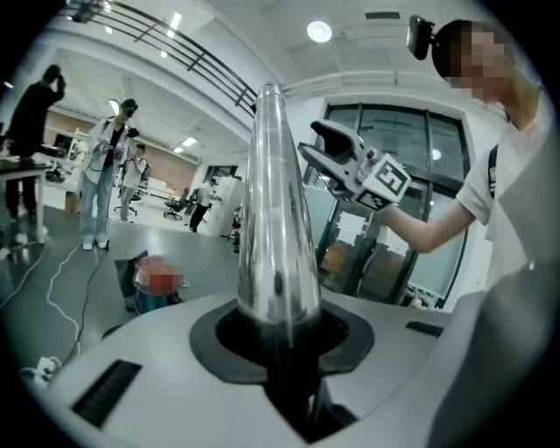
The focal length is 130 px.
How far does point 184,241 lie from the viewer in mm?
2254

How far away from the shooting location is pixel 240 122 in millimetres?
2467

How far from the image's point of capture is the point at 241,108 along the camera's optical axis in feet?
8.267

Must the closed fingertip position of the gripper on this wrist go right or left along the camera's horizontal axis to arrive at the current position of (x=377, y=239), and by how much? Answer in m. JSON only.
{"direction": "right", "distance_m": 1.812}

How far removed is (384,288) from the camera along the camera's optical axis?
1.850m

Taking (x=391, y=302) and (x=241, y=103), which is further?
(x=241, y=103)

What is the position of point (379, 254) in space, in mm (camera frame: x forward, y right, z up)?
(2024, 1834, -586)

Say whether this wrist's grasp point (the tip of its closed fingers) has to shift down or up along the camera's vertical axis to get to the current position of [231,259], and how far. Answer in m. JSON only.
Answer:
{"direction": "down", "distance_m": 0.628}

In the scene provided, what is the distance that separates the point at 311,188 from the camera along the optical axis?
308.4 centimetres

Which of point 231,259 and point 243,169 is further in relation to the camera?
point 243,169

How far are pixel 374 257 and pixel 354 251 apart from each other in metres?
0.389

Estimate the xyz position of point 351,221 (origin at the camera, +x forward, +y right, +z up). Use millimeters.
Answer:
(2426, 1452, 0)

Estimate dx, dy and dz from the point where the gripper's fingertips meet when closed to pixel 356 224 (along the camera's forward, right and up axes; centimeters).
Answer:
(224.5, 152.0, 0.2)

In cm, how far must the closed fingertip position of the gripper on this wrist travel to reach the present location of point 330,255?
275.2

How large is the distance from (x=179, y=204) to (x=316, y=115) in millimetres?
4923

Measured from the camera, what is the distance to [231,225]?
372.6 cm

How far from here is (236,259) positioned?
7.789 feet

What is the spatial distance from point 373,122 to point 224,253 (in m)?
4.556

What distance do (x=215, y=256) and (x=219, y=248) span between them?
46.5cm

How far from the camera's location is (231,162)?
4.920 metres

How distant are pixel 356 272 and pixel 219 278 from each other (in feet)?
7.693

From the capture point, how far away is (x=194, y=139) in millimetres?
3094

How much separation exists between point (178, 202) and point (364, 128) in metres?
5.894

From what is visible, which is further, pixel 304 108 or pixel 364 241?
pixel 304 108

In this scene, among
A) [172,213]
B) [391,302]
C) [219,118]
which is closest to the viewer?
[391,302]

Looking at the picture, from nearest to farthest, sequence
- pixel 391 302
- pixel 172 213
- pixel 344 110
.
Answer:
pixel 391 302 → pixel 344 110 → pixel 172 213

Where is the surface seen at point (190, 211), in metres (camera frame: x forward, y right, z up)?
(3.344, -2.457, 0.296)
